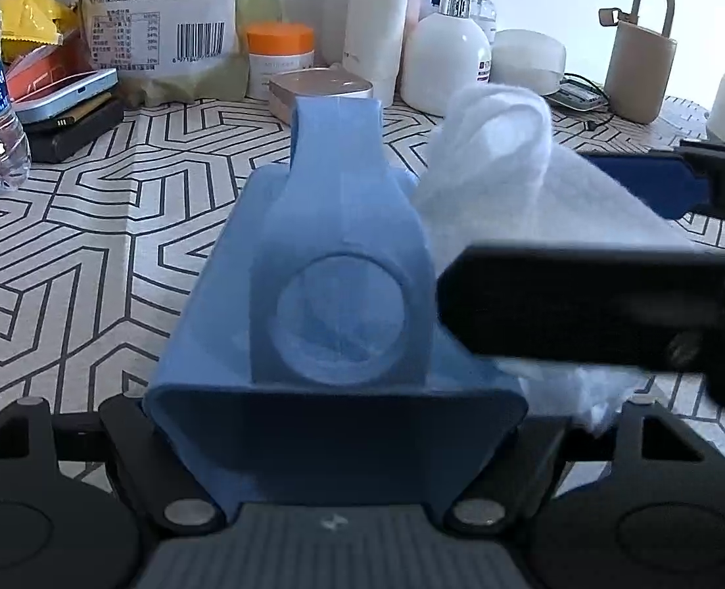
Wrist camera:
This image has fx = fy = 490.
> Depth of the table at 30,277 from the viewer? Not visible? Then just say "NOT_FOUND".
18.1 centimeters
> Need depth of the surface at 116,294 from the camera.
18.2 centimeters
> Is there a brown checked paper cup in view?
no
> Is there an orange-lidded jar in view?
yes
